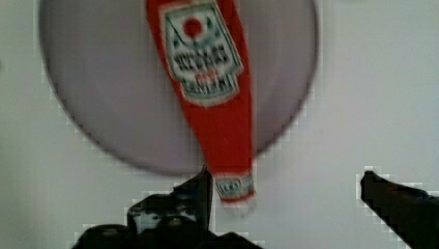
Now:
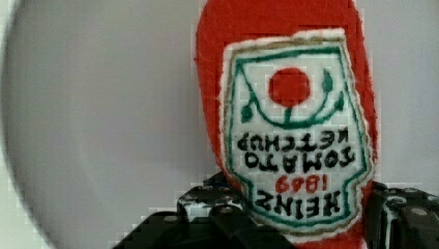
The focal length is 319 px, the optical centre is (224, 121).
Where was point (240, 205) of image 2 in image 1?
on the gripper
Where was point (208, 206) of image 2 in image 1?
on the gripper
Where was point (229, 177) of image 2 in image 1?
moved
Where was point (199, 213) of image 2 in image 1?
moved
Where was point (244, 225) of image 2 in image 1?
on the gripper
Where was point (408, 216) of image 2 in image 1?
on the gripper
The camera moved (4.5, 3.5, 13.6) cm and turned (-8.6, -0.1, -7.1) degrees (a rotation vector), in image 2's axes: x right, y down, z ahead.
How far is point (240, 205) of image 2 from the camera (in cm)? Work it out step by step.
Same point in image 1: it moves with the camera, so can't triangulate
Estimated depth ≈ 11.6 cm
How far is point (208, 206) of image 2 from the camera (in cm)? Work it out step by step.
Same point in image 1: it moves with the camera, so can't triangulate
Estimated depth ≈ 11.5 cm
